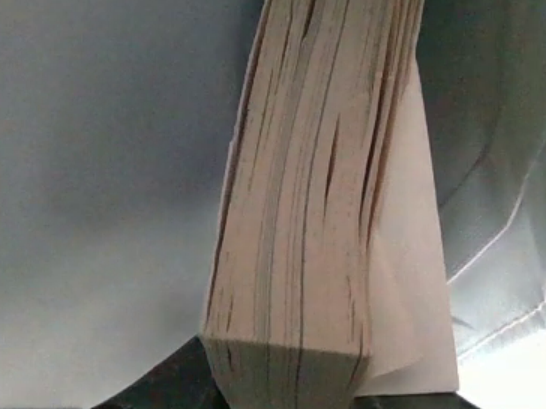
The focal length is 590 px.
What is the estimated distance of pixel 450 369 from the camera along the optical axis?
87mm

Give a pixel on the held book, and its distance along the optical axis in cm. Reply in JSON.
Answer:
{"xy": [305, 156], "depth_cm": 8.6}

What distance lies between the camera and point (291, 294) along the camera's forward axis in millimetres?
79

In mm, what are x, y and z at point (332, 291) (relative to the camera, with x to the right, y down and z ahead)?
(8, 12, 79)

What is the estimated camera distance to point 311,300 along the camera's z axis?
0.079 m

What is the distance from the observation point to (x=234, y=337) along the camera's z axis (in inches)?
3.03

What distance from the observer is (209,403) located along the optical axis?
0.085m

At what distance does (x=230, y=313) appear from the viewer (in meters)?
0.079

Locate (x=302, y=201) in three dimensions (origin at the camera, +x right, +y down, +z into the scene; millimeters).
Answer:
(4, 0, 84)

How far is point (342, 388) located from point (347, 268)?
0.059ft

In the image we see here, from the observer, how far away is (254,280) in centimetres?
8.0

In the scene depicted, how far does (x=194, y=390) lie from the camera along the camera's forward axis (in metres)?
0.086
